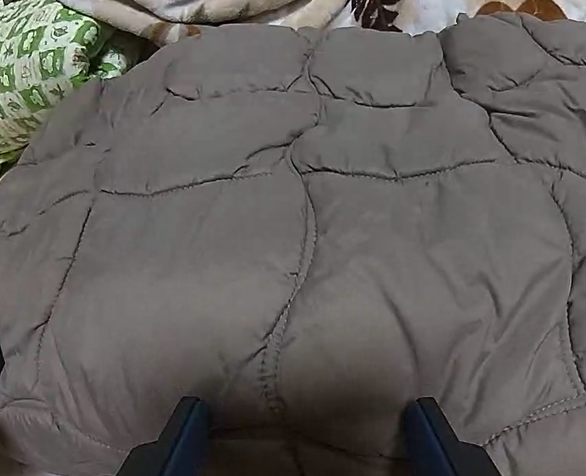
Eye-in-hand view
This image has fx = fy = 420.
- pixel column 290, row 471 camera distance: 11.4cm
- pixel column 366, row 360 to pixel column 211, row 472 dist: 6.4cm
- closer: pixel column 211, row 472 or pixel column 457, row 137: Pixel column 211, row 472
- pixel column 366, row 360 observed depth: 11.2cm
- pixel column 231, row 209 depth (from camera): 15.0cm
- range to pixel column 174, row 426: 9.6cm
